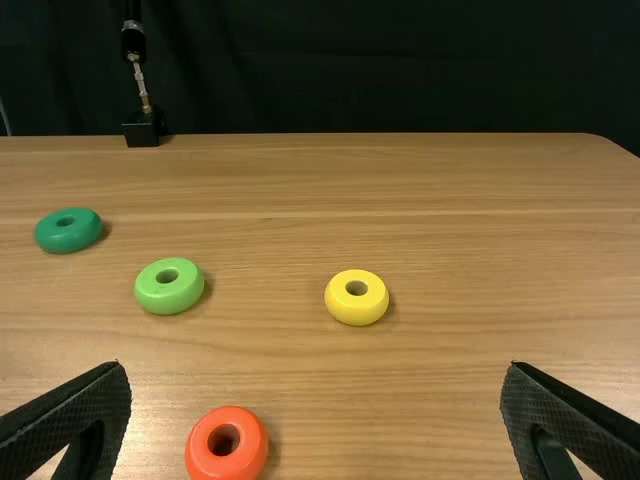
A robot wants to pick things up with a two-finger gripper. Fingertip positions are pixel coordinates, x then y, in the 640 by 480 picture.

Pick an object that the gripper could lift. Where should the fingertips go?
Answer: [[123, 306], [215, 278]]

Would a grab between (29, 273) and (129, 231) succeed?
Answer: No

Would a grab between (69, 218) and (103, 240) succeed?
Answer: Yes

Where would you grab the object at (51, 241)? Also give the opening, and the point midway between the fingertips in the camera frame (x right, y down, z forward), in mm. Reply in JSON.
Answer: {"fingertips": [[26, 250], [113, 221]], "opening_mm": 79, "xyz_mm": [-238, -6, 379]}

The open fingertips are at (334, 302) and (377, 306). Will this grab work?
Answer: No

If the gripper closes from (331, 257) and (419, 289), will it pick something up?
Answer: No

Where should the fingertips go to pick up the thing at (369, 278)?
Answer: [[312, 299], [400, 309]]

